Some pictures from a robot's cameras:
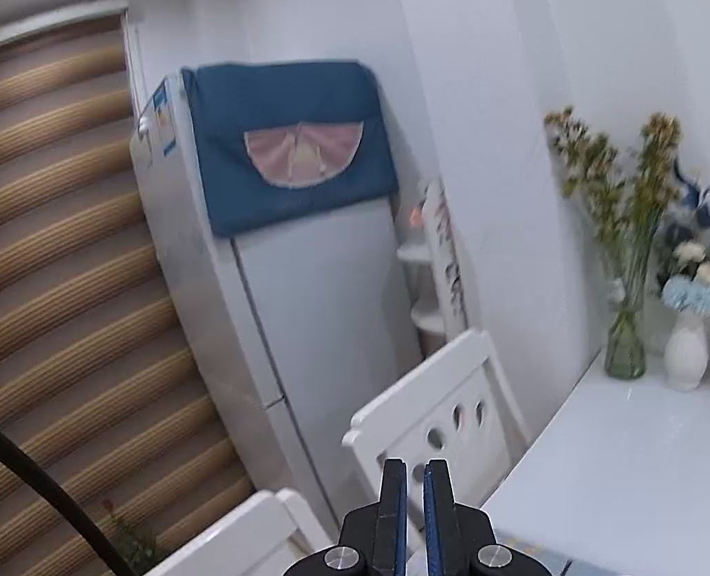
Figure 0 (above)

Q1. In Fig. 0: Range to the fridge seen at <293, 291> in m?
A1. ~0.982 m

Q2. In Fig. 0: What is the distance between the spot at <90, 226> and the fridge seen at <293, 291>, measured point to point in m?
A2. ~0.816 m

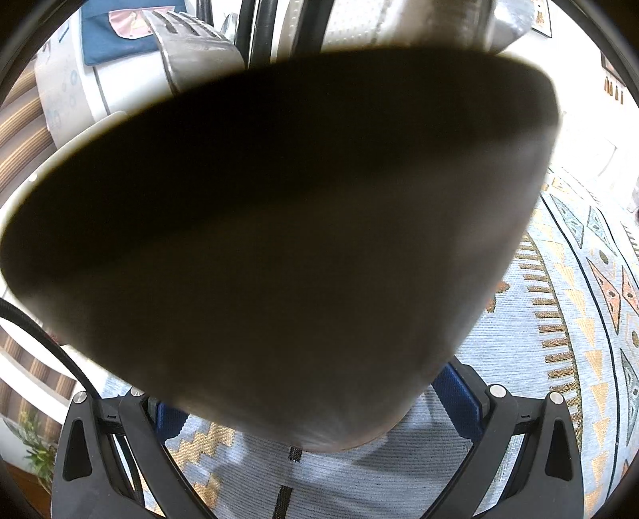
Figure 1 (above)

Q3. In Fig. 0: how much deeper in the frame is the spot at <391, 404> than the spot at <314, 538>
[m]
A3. ~0.135 m

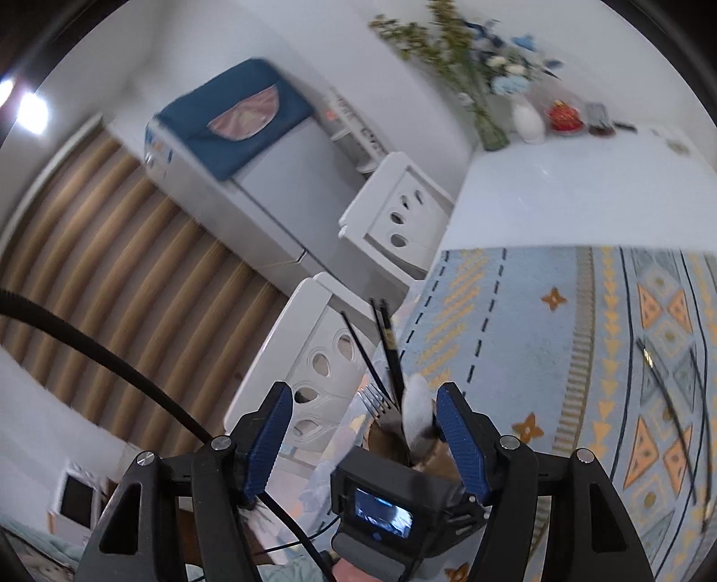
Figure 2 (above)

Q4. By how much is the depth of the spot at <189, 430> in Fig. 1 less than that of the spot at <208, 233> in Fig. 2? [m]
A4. 1.174 m

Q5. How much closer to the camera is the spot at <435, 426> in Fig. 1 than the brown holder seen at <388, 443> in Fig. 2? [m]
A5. 0.176 m

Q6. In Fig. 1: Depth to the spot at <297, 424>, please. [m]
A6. ~0.069 m

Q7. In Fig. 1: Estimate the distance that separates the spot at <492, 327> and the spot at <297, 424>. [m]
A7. ~0.121 m

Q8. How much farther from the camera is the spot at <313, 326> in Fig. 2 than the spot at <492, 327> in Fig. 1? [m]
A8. 0.373 m

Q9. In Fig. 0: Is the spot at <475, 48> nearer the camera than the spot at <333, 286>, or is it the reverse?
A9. the spot at <475, 48>

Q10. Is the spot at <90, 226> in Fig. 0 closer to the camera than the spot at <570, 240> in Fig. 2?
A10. no

